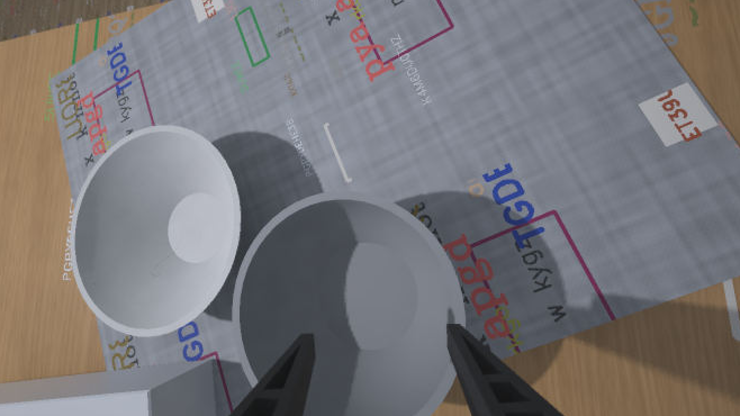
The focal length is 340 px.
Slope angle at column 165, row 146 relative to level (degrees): 51
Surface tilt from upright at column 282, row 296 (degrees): 30
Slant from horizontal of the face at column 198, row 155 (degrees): 50
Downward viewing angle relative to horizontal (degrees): 74
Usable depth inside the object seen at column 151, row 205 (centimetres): 2.9
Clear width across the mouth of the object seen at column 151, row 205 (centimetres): 9.1
